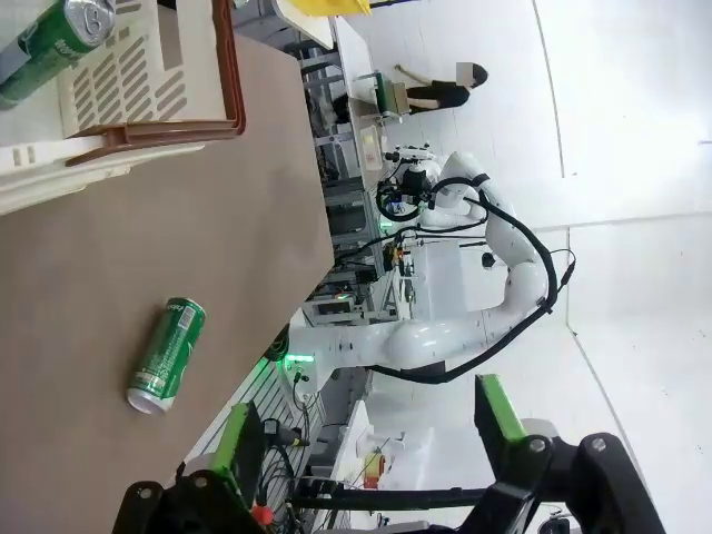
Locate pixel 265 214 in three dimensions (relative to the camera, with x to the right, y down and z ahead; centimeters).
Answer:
(-20.0, -14.6, 93.9)

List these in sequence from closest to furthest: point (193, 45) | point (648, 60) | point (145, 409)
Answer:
point (193, 45)
point (145, 409)
point (648, 60)

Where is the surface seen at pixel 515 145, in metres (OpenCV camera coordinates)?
(1.752, -1.374, 3.860)

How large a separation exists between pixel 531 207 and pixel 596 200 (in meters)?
0.80

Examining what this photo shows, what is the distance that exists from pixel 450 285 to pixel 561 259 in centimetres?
161.6

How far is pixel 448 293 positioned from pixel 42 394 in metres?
3.54

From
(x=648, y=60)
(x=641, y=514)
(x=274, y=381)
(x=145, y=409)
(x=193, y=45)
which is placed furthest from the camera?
(x=648, y=60)

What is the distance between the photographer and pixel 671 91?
3.12m

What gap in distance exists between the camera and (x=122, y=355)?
16.48 inches

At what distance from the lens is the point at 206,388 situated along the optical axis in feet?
1.94

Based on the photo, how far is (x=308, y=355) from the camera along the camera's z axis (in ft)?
3.86

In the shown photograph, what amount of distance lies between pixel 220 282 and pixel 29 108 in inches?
18.10

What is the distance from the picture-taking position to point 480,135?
153.17 inches

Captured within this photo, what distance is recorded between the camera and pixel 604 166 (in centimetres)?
370.9

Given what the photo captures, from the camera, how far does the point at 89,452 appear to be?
333 millimetres

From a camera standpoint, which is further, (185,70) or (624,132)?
(624,132)

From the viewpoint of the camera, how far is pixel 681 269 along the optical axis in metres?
3.84

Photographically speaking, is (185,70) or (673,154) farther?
(673,154)

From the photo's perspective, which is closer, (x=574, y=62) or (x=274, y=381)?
(x=274, y=381)

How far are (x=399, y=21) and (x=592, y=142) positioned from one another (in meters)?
2.41

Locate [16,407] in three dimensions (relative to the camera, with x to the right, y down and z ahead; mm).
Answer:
(-292, 116, 253)

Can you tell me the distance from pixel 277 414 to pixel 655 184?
15.469 feet

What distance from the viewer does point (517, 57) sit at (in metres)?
3.47
